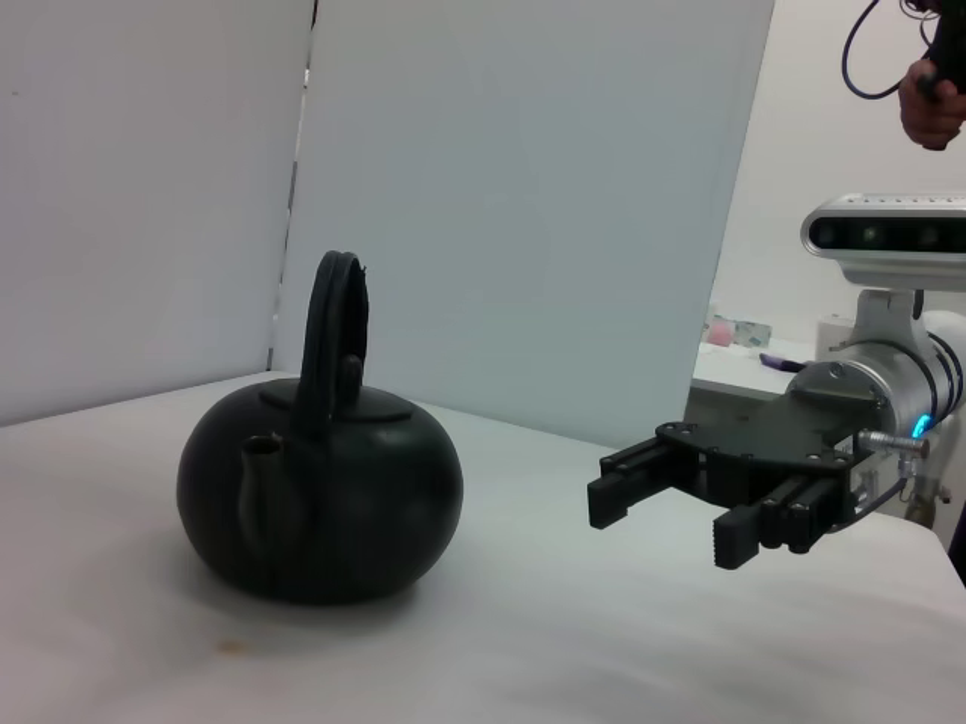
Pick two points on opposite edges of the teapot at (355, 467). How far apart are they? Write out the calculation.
Actual size ≈ 12.0 cm
Edges: (247, 386), (449, 539)
Size in pixels = √((449 - 247)² + (539 - 386)²) = 253 px
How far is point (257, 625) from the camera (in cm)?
39.3
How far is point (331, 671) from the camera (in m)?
0.364
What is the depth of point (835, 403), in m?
0.408
